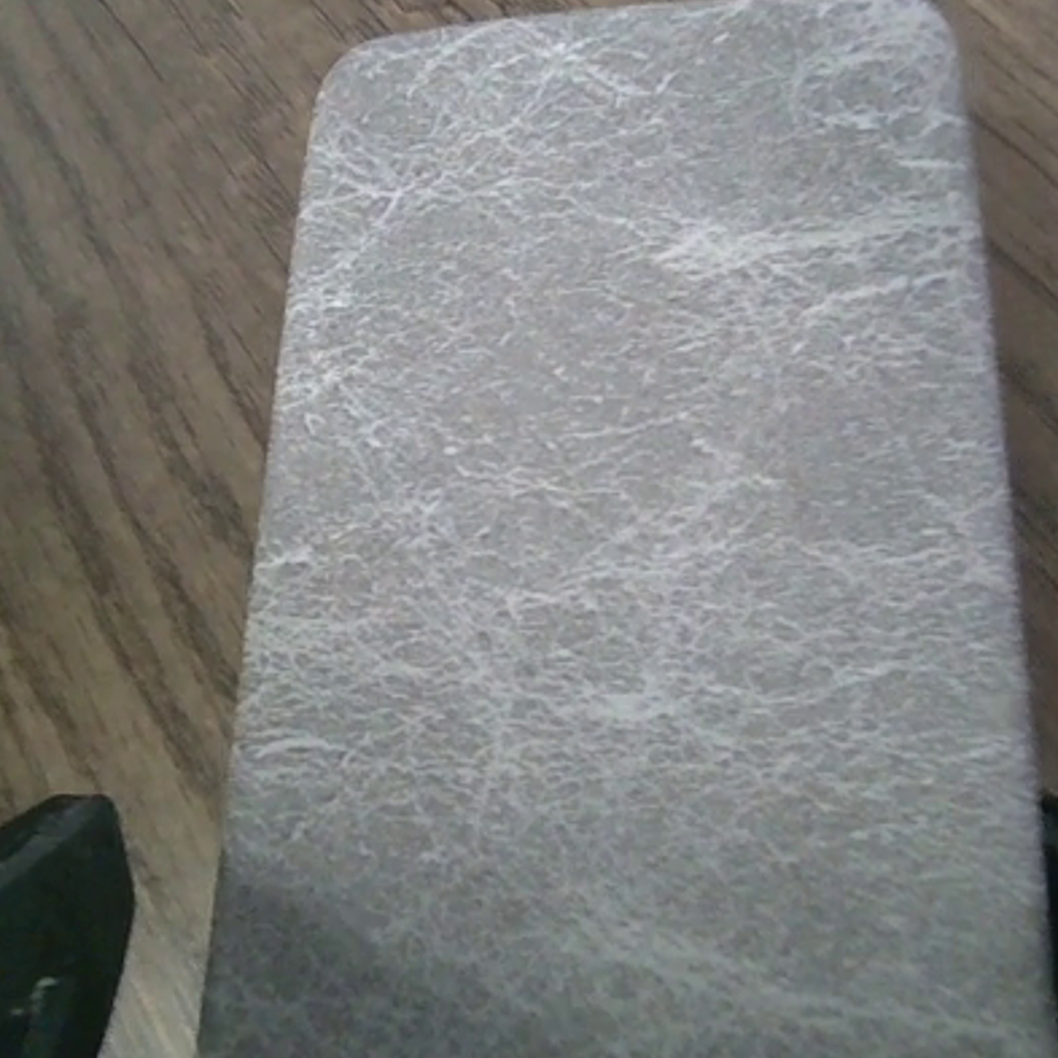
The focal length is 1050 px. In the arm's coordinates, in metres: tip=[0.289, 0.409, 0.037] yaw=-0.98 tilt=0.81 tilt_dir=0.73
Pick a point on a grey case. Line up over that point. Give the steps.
Grey case: at (631, 817)
Where the gripper would land: (556, 858)
Error right in the picture ≈ 0.008 m
Error up in the picture ≈ 0.003 m
Picture right, in the arm's axes = (cos(yaw), sin(yaw)) = (cos(-0.98), sin(-0.98)) = (0.557, -0.830)
Picture up, in the arm's axes = (-sin(yaw), cos(yaw)) = (0.830, 0.557)
Move = error right × picture right + error up × picture up = 0.008 × (0.557, -0.830) + 0.003 × (0.830, 0.557) = (0.007, -0.005) m
Goal = tip + move = (0.289, 0.409) + (0.007, -0.005) = (0.296, 0.404) m
Length of the move = √(0.007² + (-0.005)²) = 0.009 m
Lined up before moving (within 0.02 m)? 0.009 < 0.02, so yes
